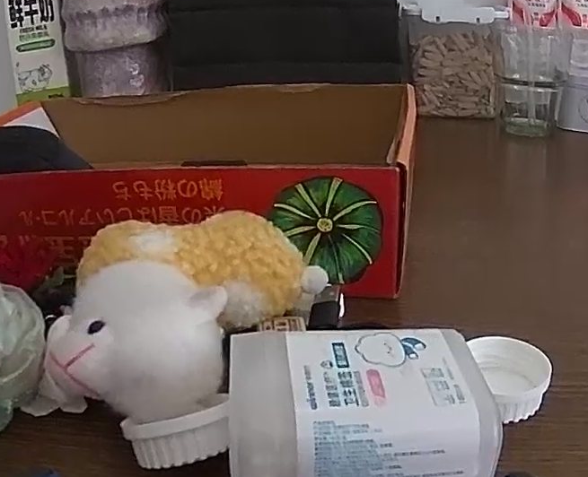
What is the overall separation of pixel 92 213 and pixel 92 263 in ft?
0.25

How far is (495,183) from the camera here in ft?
1.67

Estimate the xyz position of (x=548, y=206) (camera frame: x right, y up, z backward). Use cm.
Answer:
(18.6, 2.6, -46.5)

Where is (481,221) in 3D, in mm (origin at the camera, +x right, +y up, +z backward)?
(126, 13, -439)

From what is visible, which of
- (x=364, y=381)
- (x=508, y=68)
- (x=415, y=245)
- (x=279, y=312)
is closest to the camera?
(x=364, y=381)

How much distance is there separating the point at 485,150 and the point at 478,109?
0.431 feet

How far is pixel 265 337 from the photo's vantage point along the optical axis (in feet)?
0.75

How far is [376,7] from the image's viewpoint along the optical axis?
0.68m

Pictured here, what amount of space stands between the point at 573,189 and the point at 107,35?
529 mm

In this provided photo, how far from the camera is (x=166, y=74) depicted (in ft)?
2.63

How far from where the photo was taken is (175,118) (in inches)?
21.93

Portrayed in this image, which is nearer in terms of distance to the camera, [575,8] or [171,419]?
[171,419]

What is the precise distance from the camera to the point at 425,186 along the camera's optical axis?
0.51 meters

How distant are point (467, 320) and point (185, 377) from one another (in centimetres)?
16.0

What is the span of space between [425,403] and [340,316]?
0.12 metres

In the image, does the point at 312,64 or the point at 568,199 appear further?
the point at 312,64

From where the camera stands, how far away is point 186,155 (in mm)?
571

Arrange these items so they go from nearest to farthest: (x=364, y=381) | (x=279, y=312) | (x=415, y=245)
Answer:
(x=364, y=381) < (x=279, y=312) < (x=415, y=245)

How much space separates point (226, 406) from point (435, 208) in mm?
285

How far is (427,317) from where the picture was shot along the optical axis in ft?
1.07

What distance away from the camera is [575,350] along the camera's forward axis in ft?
0.96

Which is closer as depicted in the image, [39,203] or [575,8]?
[39,203]

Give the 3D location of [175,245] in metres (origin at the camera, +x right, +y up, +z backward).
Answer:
(-0.050, -0.002, -0.280)
